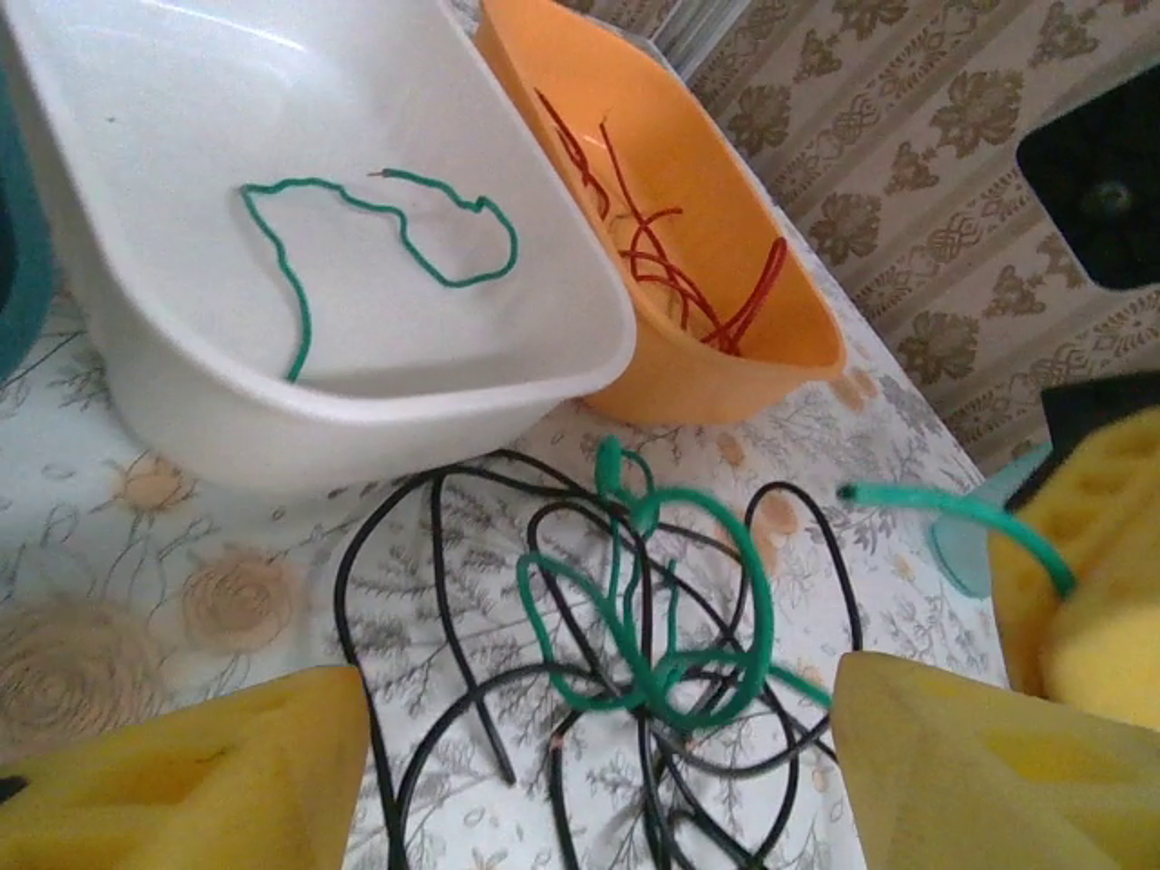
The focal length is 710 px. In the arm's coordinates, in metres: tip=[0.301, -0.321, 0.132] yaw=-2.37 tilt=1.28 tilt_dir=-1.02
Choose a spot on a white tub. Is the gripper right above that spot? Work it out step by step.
White tub: pixel (154, 104)
Where the gripper would land: (312, 863)
Gap right in the picture ≈ -0.124 m
Gap up in the picture ≈ 0.222 m
Picture right, in the arm's axes = (cos(yaw), sin(yaw)) = (cos(-2.37), sin(-2.37)) = (-0.717, -0.697)
Picture up, in the arm's axes = (-sin(yaw), cos(yaw)) = (0.697, -0.717)
Move = gap right · picture right + gap up · picture up = -0.124 · (-0.717, -0.697) + 0.222 · (0.697, -0.717) = (0.244, -0.073) m
New position = tip + move = (0.301, -0.321) + (0.244, -0.073) = (0.545, -0.394) m
Length of the move = √(0.244² + (-0.073)²) = 0.255 m
Lined up (within 0.02 m)? 0.255 ≥ 0.02, so no
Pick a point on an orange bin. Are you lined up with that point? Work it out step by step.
Orange bin: pixel (541, 46)
Where the gripper would land: (312, 863)
Gap right in the picture ≈ 0.003 m
Gap up in the picture ≈ 0.385 m
Picture right, in the arm's axes = (cos(yaw), sin(yaw)) = (cos(-2.37), sin(-2.37)) = (-0.717, -0.697)
Picture up, in the arm's axes = (-sin(yaw), cos(yaw)) = (0.697, -0.717)
Move = gap right · picture right + gap up · picture up = 0.003 · (-0.717, -0.697) + 0.385 · (0.697, -0.717) = (0.266, -0.278) m
New position = tip + move = (0.301, -0.321) + (0.266, -0.278) = (0.567, -0.599) m
Length of the move = √(0.266² + (-0.278)²) = 0.385 m
Lined up (within 0.02 m)? 0.385 ≥ 0.02, so no
